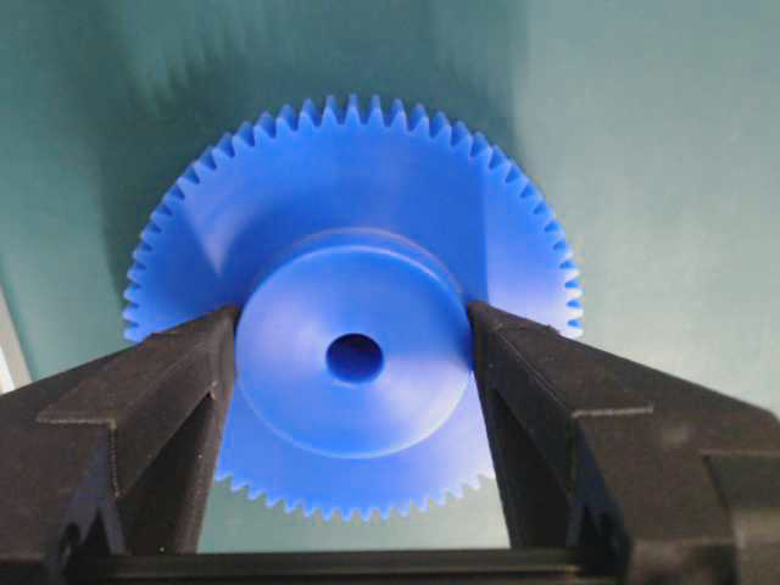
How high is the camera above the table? 6.7 inches
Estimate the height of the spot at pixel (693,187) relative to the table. 0.0 inches
